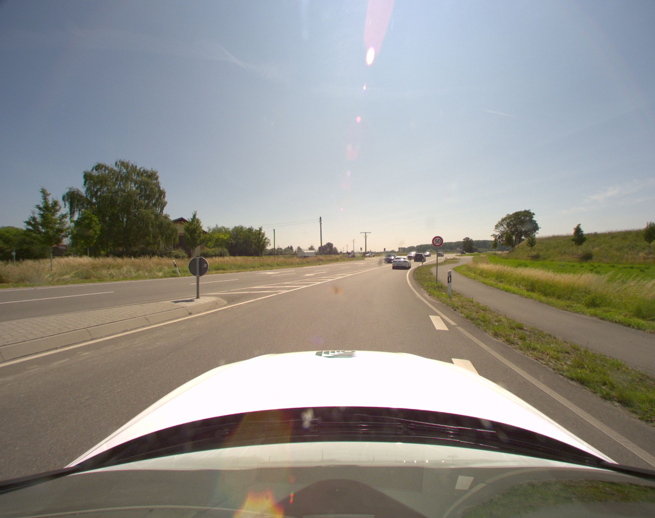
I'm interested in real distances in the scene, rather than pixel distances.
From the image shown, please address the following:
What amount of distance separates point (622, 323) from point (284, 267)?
2541 cm

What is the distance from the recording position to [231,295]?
9.06 metres

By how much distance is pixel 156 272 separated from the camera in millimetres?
18533

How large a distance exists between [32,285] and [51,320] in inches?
450

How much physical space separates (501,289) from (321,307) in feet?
35.7

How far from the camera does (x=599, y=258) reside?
135ft

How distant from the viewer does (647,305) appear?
715 cm

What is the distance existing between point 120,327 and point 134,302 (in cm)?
347

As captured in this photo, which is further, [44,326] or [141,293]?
[141,293]

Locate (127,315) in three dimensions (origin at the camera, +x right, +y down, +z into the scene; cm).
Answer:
(-456, 127, 545)

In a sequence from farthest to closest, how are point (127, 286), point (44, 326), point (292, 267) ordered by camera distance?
point (292, 267)
point (127, 286)
point (44, 326)

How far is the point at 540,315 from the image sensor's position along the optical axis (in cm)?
722

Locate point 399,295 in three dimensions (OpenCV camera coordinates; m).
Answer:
(2.69, 1.50, 9.80)

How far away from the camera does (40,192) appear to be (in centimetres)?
1608

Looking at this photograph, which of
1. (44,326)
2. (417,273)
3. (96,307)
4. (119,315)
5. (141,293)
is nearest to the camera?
(44,326)

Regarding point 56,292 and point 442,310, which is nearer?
point 442,310

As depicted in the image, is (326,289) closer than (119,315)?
No

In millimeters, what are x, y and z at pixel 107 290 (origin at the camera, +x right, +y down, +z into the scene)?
(-9255, 1338, 10108)

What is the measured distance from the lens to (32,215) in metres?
15.7

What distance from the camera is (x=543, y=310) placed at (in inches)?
317

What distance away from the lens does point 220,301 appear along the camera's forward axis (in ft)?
24.6

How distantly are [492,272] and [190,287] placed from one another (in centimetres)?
2052

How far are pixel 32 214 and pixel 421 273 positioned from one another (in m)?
28.4
